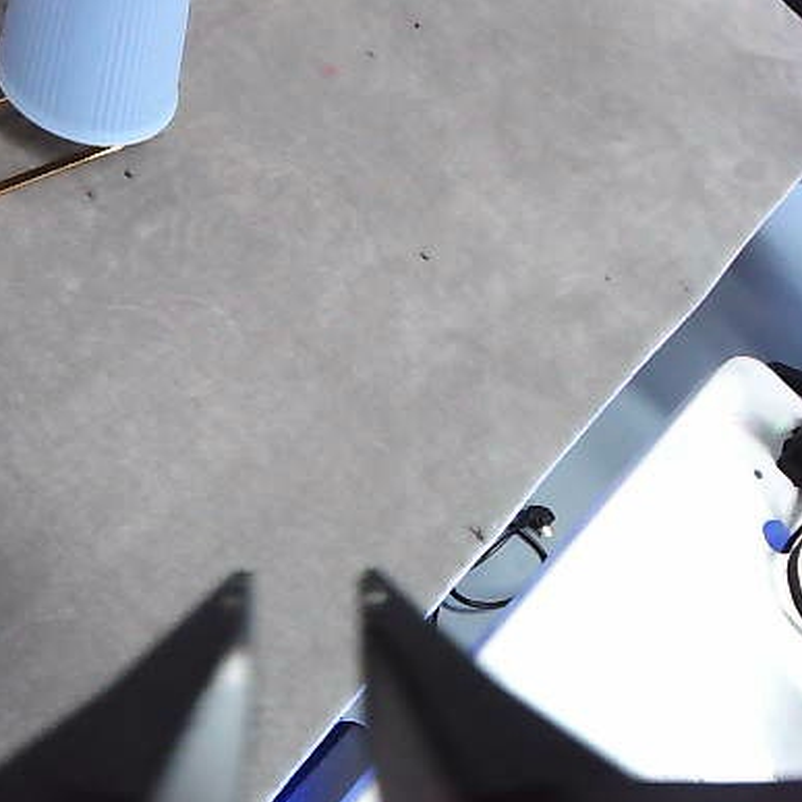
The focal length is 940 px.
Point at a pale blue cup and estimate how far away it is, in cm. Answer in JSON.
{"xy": [90, 48], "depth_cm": 38.3}
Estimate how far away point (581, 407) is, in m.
0.51
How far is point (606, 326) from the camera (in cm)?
54.4
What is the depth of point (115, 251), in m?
0.45
